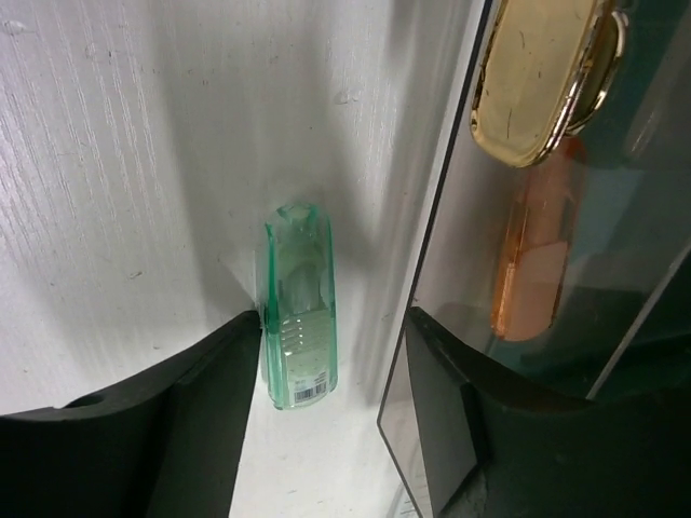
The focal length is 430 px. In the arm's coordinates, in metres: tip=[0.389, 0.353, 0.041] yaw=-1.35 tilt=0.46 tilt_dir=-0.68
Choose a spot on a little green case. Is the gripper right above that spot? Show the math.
Little green case: pixel (299, 324)
Going straight down, the gripper lands at: (332, 317)
Gap right in the image: about -0.012 m
Gap up in the image: about 0.004 m
Image right, in the arm's axes = (cos(yaw), sin(yaw)) = (cos(-1.35), sin(-1.35)) = (0.219, -0.976)
Image up, in the arm's axes = (-sin(yaw), cos(yaw)) = (0.976, 0.219)
Move = gap right * image right + gap up * image up = -0.012 * (0.219, -0.976) + 0.004 * (0.976, 0.219) = (0.001, 0.013) m
Goal = tip + move = (0.389, 0.353) + (0.001, 0.013) = (0.390, 0.366) m
Distance to move = sqrt(0.001^2 + 0.013^2) = 0.013 m
Lined up (within 0.02 m)? 0.013 < 0.02, so yes
